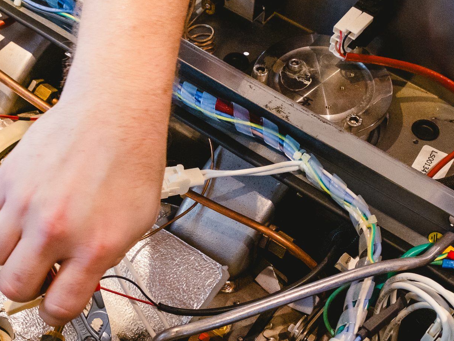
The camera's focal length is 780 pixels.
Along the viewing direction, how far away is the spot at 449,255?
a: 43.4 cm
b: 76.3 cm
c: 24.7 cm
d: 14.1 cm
a

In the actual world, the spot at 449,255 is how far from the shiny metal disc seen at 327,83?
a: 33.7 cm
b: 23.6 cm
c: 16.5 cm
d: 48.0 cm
c

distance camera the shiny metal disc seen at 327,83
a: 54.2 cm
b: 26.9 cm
a

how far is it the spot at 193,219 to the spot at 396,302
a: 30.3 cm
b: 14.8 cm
b

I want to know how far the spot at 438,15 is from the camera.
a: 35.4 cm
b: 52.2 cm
b

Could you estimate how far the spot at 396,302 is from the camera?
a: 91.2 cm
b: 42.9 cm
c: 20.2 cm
b

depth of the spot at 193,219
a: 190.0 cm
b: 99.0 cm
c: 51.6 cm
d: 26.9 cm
c

